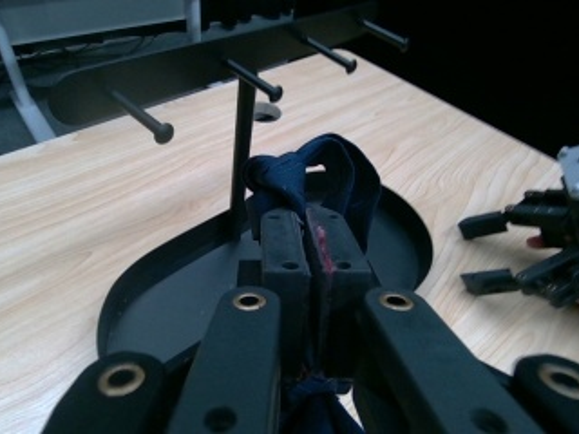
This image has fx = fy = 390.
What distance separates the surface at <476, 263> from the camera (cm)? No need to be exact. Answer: The camera is 39 cm from the surface at <476, 263>.
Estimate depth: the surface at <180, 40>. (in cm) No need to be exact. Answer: Somewhere near 198 cm.
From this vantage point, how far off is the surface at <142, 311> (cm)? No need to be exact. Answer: It's roughly 30 cm from the lens.
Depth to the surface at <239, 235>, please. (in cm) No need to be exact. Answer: I'd say 36 cm.
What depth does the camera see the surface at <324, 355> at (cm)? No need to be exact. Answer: Maybe 8 cm.
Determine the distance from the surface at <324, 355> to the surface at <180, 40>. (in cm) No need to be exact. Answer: Approximately 219 cm.
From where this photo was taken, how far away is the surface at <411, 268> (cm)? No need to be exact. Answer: The surface at <411, 268> sits about 37 cm away.
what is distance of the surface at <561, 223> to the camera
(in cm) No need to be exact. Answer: I'd say 34 cm.
